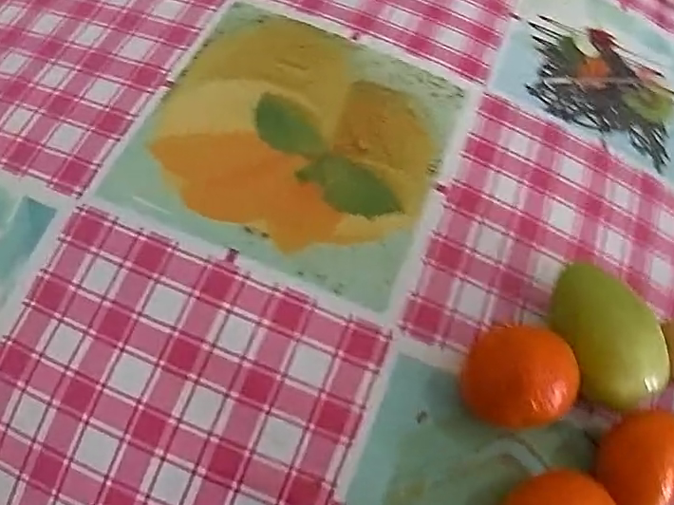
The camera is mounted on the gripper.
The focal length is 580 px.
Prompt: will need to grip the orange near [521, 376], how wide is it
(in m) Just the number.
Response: 0.038

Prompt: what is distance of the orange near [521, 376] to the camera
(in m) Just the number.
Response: 0.171

